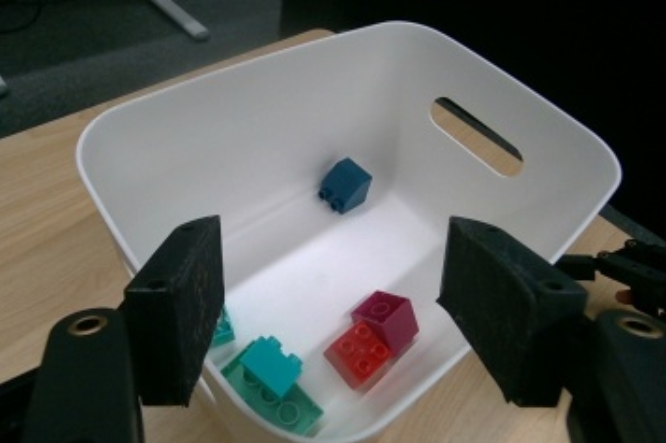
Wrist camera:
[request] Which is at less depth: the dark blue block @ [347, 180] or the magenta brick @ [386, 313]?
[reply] magenta brick
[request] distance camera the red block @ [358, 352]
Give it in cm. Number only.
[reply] 26.9
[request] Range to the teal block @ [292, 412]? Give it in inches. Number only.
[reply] 9.4
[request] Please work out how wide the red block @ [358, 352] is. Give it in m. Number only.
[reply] 0.034
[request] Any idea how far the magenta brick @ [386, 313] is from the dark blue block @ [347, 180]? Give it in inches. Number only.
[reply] 4.8
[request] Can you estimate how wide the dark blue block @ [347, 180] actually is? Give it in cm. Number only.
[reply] 4.0
